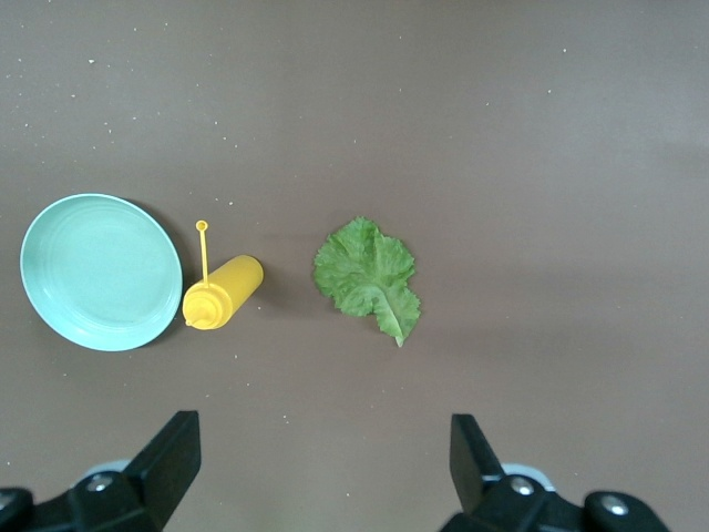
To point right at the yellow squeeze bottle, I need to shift 121 mm left and 3 mm up.
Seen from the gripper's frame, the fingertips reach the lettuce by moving 21 mm right, 18 mm up and 373 mm forward.
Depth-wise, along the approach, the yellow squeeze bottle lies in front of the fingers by 238 mm.
